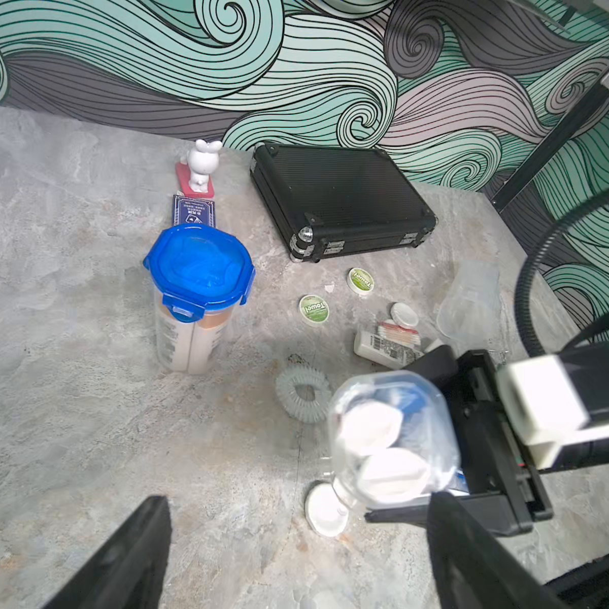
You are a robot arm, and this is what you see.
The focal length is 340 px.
Laterally, the blue lid at pixel (198,263) lies away from the gripper tips by 3 inches left.
The fingertips would draw level with the blue lid at pixel (198,263) after a forward move of 8 inches.
